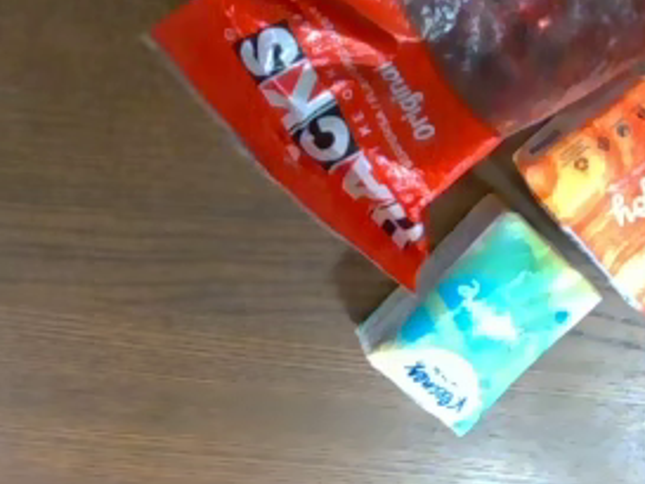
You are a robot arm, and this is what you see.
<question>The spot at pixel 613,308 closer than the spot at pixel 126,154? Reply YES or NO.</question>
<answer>NO</answer>
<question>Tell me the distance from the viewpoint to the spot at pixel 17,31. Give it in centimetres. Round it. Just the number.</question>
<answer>25</answer>
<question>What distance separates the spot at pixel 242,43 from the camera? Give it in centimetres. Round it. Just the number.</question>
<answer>24</answer>
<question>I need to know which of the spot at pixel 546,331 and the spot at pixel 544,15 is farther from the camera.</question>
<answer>spot at pixel 546,331</answer>
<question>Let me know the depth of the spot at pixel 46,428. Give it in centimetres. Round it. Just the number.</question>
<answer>30</answer>
